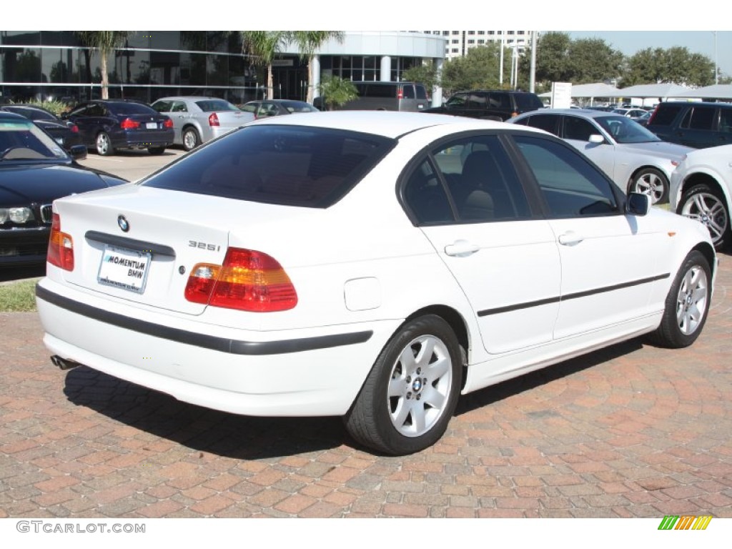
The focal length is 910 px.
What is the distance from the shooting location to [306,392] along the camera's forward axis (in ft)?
13.5

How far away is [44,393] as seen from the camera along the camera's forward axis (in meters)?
5.42

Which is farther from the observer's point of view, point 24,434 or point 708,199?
point 708,199

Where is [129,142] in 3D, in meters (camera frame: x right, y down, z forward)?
(-6.22, -3.46, 24.03)

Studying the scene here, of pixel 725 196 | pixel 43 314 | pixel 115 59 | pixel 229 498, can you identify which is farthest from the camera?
pixel 115 59

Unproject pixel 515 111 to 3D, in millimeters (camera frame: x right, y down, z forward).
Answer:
(4412, -4812, 26953)

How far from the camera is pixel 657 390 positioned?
5.84 meters

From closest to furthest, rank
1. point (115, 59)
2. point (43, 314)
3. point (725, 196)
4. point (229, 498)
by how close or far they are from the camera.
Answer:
point (229, 498), point (43, 314), point (725, 196), point (115, 59)

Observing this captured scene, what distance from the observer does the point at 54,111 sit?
30719mm

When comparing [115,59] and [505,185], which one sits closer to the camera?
[505,185]

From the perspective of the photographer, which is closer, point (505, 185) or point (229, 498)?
point (229, 498)

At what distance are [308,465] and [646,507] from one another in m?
1.59

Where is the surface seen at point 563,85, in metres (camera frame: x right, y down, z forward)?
(6.98, -6.68, 32.31)

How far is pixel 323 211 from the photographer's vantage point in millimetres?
4289

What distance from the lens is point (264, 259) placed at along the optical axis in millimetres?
3980

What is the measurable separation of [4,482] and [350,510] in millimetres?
1594

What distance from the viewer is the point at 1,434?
475cm

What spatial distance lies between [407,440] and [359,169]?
1.38 meters

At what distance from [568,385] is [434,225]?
5.91 feet

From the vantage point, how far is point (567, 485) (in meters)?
4.32

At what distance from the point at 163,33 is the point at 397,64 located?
29177 millimetres

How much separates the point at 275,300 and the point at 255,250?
235 millimetres

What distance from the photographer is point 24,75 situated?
112ft
